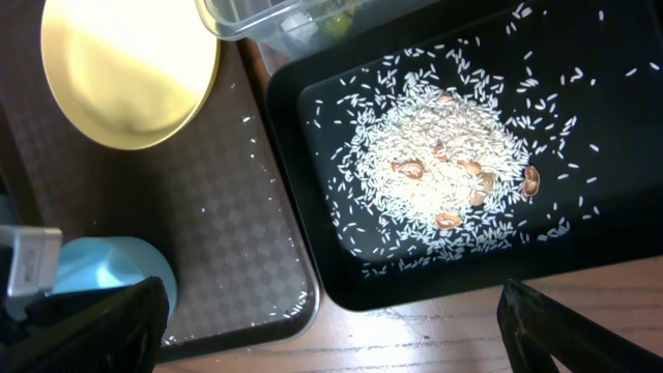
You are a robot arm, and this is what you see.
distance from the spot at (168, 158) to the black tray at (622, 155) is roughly 359 millimetres
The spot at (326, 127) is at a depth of 274 millimetres.
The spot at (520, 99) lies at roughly 235 millimetres from the camera.
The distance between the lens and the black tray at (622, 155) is 224 millimetres.
